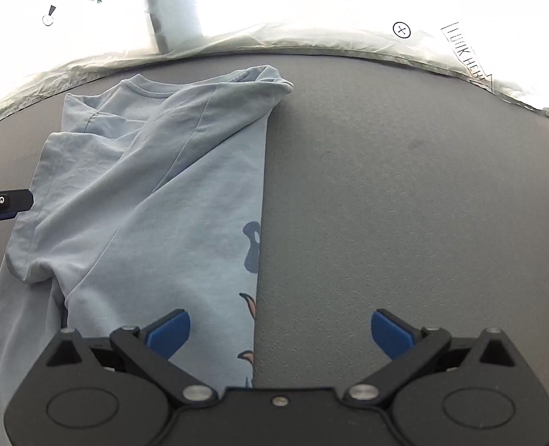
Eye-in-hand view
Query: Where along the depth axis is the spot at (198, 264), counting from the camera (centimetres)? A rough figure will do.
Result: 17 cm.
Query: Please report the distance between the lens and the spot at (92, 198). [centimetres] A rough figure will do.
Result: 19 cm.
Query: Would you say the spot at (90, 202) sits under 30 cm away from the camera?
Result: Yes.
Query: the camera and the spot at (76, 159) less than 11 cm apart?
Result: No.
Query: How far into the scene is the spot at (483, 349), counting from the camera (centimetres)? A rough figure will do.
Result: 6 cm.
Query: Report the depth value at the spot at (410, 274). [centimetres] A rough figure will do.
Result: 18 cm.
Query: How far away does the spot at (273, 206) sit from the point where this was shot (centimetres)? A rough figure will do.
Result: 22 cm.
